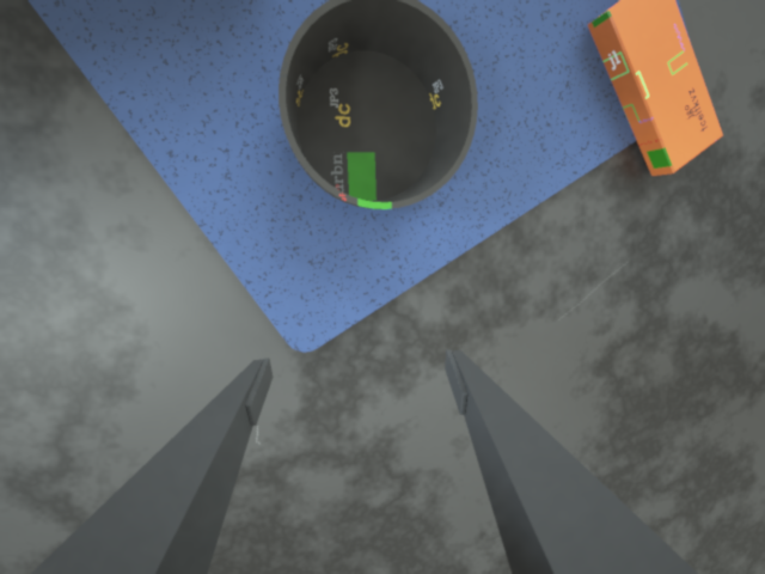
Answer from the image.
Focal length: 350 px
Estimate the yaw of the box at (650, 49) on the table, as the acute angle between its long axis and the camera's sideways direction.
55°
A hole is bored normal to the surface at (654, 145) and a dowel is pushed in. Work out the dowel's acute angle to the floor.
1°
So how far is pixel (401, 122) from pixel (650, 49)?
13 centimeters
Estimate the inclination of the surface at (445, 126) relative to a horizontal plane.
85°
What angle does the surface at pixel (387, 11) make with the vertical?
1°
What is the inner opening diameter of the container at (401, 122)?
7 centimeters
